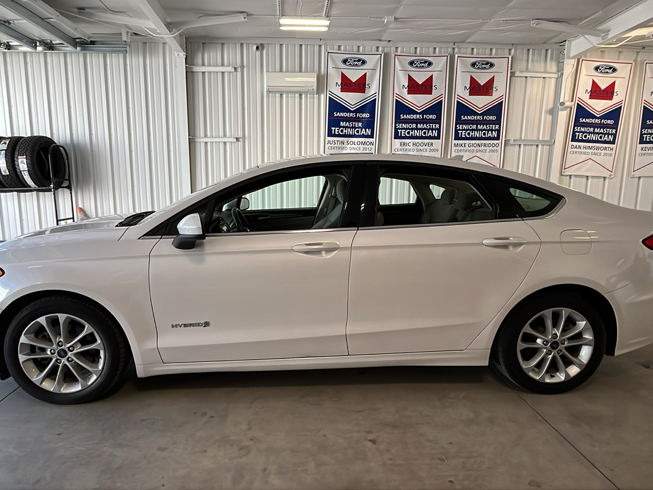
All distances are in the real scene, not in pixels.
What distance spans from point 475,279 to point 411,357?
0.61 m

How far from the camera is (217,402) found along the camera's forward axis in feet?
8.52

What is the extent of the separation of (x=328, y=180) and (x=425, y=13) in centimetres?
410

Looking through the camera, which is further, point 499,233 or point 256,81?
point 256,81

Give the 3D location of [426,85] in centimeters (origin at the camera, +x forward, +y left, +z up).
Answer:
(699, -160, 257)

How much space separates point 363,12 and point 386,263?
14.9 feet

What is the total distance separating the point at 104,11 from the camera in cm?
552

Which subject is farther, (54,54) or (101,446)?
(54,54)

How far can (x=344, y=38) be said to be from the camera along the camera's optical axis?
22.1 feet

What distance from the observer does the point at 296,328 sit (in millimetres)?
2527

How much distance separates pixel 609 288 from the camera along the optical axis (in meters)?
2.68

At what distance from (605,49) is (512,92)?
5.47 ft

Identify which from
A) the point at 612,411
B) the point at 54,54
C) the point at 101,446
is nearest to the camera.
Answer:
the point at 101,446

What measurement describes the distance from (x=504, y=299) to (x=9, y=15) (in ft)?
21.8

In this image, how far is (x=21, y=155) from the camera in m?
6.03

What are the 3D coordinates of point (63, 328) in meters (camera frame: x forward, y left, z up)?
(2.44, 1.54, -0.49)

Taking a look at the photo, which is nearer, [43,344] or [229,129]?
[43,344]

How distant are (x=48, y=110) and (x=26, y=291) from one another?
564 centimetres

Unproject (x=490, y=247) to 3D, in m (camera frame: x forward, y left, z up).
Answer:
(2.60, -0.97, -0.02)

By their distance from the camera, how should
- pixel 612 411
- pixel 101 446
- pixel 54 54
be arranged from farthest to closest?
pixel 54 54, pixel 612 411, pixel 101 446

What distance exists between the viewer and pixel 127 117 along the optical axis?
6.74 metres

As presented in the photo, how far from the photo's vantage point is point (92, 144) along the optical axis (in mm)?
6770

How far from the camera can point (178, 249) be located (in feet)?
8.00
